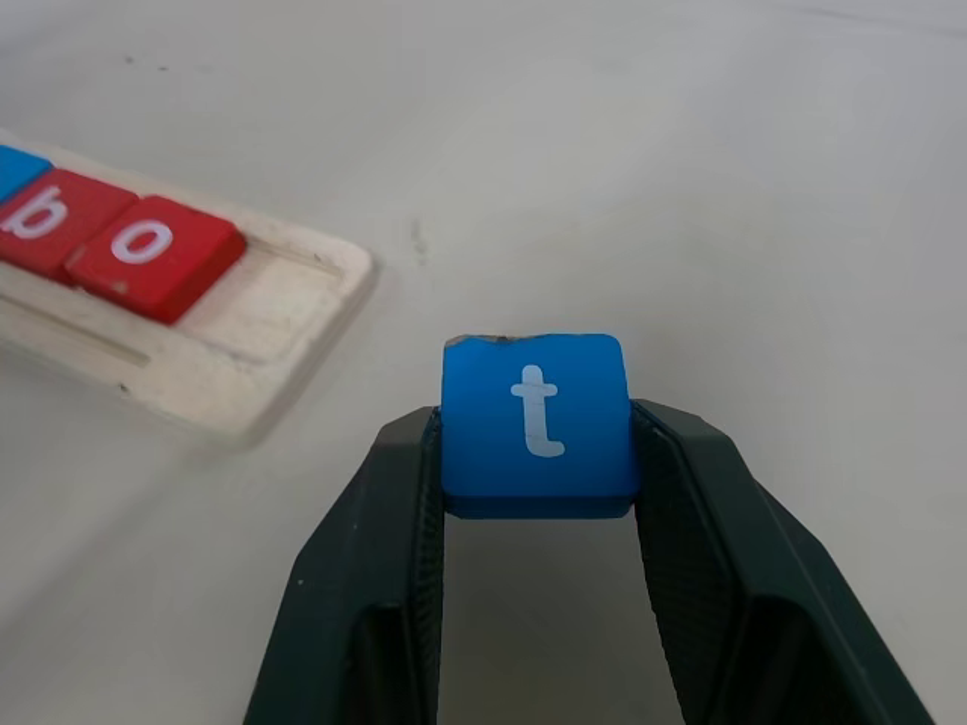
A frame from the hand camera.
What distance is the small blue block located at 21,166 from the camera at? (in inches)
about 6.5 inches

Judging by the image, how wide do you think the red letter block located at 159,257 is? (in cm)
about 3.1 centimeters

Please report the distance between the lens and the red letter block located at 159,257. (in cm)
about 14.3 centimeters

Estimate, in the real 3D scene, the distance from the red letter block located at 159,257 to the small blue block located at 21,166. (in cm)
about 6.3 centimeters

